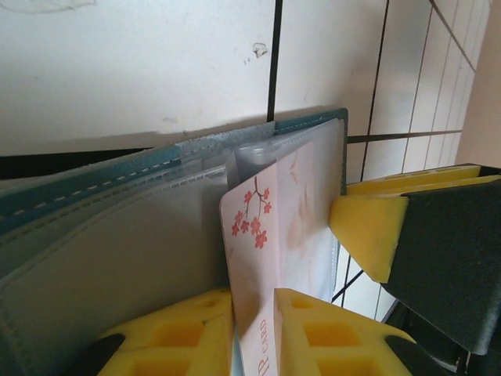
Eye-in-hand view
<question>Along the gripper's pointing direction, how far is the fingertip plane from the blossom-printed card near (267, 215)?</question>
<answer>Around 1.1 centimeters.</answer>
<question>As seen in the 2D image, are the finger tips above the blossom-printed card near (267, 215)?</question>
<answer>No.</answer>
